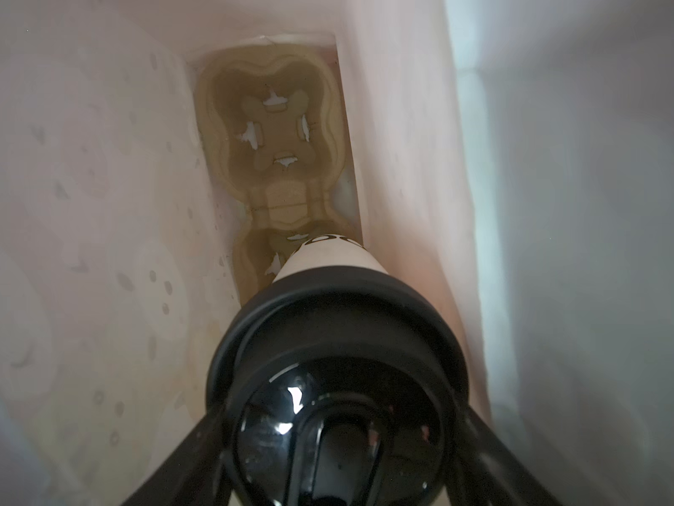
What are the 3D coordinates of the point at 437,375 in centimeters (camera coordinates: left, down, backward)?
(-2.6, 2.9, -7.3)

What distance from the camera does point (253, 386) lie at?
73 millimetres

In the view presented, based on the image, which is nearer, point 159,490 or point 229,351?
point 159,490

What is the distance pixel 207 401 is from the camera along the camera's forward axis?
91 millimetres

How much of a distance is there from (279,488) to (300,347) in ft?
0.130

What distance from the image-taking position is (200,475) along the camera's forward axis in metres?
0.075

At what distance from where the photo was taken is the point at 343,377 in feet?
0.242

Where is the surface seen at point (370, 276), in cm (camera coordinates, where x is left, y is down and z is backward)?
(-1.0, 0.6, -8.3)

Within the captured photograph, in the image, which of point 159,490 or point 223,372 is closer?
point 159,490

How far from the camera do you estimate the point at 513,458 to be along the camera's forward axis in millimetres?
64

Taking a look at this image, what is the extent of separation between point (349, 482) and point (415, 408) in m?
0.026

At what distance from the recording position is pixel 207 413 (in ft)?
0.280

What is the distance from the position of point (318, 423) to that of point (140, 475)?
0.106m

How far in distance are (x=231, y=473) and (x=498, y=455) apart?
6.7 centimetres

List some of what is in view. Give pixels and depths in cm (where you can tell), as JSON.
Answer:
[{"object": "brown pulp cup carrier", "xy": [275, 131]}, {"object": "black sip lid", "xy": [336, 342], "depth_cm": 7.1}]

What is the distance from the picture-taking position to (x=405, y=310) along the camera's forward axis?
0.083 m

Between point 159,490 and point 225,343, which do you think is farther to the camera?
point 225,343

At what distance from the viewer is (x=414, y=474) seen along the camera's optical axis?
0.261 feet
